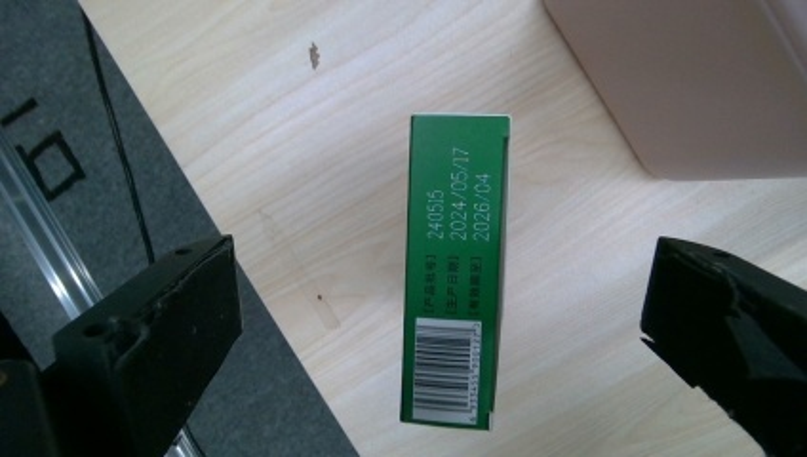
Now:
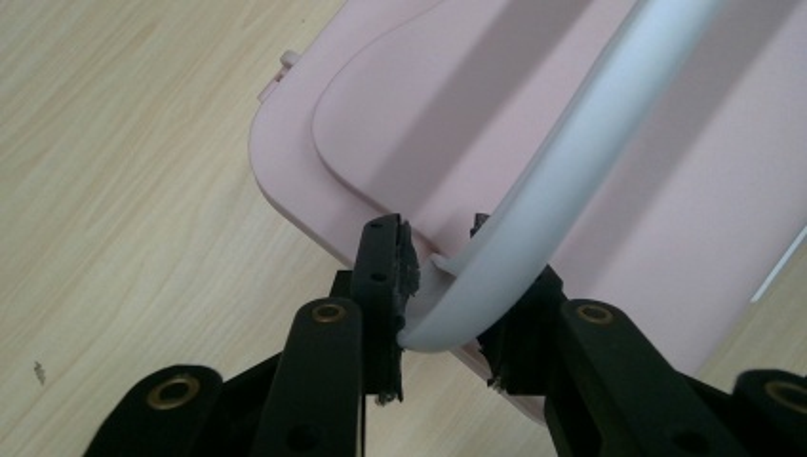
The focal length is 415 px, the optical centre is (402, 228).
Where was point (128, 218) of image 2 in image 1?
out of view
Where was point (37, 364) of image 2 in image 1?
[313, 46]
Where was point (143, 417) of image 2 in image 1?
on the gripper
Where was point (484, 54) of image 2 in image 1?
out of view
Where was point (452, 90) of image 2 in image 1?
out of view
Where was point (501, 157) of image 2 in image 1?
out of view
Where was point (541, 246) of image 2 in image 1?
out of view
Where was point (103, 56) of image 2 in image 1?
out of view
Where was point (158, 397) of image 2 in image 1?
on the gripper
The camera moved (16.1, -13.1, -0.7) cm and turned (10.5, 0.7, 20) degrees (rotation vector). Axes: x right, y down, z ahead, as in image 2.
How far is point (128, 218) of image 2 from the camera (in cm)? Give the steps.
Match in image 1: out of view, so can't triangulate
Depth by eye ≈ 28.3 cm
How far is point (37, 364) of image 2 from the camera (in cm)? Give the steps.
Match in image 1: (313, 46)
Lens distortion: small
Corrected for the turn = (313, 46) rotated by (-10.5, -0.7, -20) degrees = (271, 168)
Shift in x = 271 - 37 = 234 px
Pixels from centre = 271 - 402 = -131 px
Depth = (focal length · move right - pixels from centre · move ahead) / shift = (415 · 16.1 - (-131) · (-0.7)) / 234 = (6681.5 - 91.7) / 234 = 6589.8 / 234 = 28.2 cm
